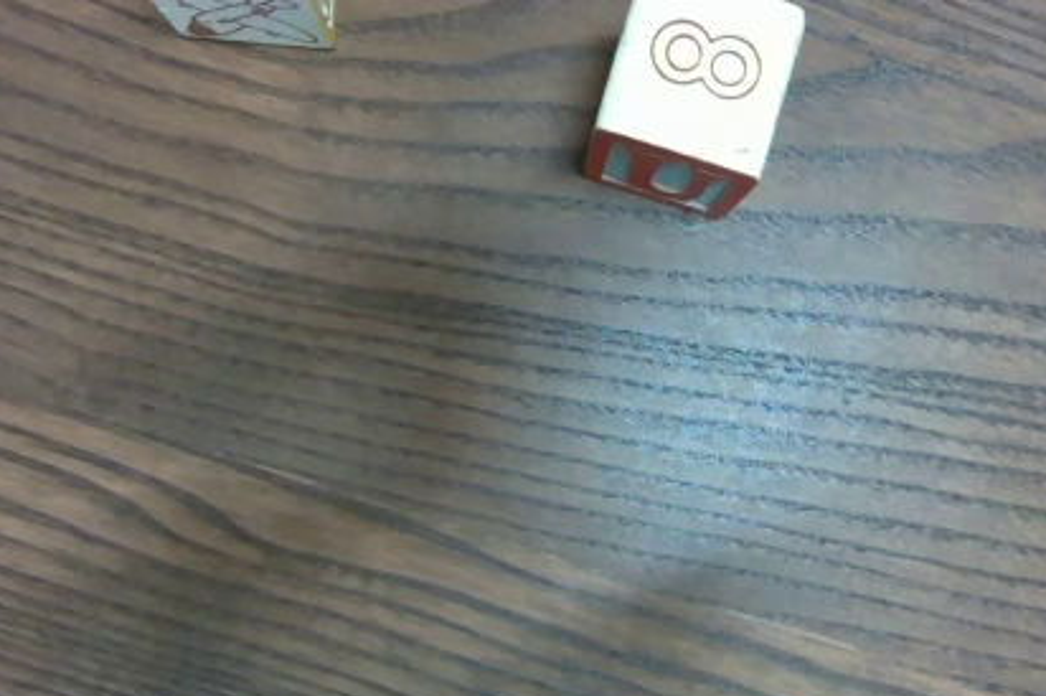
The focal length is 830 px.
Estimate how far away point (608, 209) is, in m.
0.171
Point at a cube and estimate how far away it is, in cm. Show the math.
Pixel: (704, 59)
Endpoints: (614, 70), (777, 118)
Span in pixels = √((777 - 614)² + (118 - 70)²) = 170 px
Actual span ≈ 2.9 cm
Depth = focal length × actual span / span in pixels = 830 × 2.9 / 170 = 14.2 cm
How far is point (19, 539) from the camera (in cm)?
16.6
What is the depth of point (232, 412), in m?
0.168
